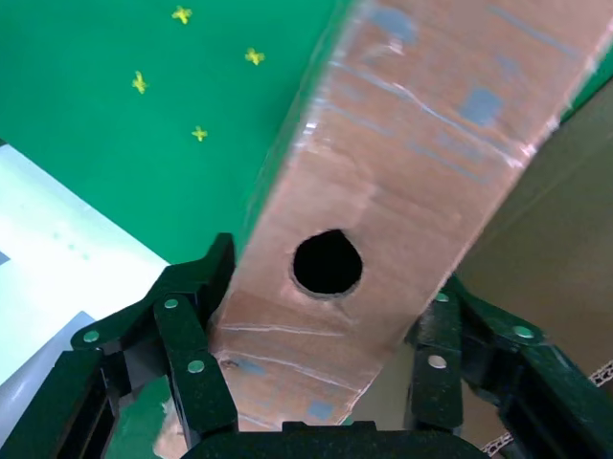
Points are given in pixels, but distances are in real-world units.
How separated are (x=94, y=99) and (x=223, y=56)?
119 mm

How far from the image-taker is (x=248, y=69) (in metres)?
0.314

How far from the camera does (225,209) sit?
365mm

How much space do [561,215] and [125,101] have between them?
32.4 centimetres

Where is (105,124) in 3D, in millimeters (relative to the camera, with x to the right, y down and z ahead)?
(-171, -90, 345)

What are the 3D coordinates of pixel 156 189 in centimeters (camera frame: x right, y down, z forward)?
(-13.4, -3.6, 36.5)

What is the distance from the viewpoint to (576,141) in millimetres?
287

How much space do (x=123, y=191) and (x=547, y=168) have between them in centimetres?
33.9

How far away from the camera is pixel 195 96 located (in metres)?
0.327

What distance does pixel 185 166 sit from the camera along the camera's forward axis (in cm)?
35.4

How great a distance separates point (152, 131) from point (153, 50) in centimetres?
6.4

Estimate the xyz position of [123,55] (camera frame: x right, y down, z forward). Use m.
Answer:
(-0.145, -0.137, 0.320)

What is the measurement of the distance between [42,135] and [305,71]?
241mm

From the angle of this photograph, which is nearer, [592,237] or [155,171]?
[592,237]

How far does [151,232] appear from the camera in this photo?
38.4 centimetres

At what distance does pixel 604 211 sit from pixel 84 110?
375 mm

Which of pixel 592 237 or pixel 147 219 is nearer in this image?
pixel 592 237

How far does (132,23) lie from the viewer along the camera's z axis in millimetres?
309

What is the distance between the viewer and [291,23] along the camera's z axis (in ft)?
0.974

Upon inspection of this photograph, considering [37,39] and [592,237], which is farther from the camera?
[37,39]

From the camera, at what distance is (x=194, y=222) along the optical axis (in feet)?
1.228
